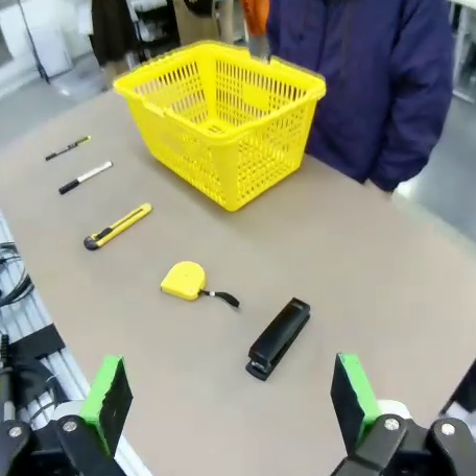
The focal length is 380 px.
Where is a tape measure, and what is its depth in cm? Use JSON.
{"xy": [185, 281], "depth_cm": 57.2}
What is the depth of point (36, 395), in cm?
61.7
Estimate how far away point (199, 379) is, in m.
0.490
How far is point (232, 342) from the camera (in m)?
0.522
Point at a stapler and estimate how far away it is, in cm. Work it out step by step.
Location: (278, 338)
Edges: (251, 374), (302, 302)
Span in pixels = √((302 - 251)² + (374 - 302)²) = 88 px
True span ≈ 12.0 cm
Depth = focal length · true span / span in pixels = 380 · 12.0 / 88 = 51.8 cm
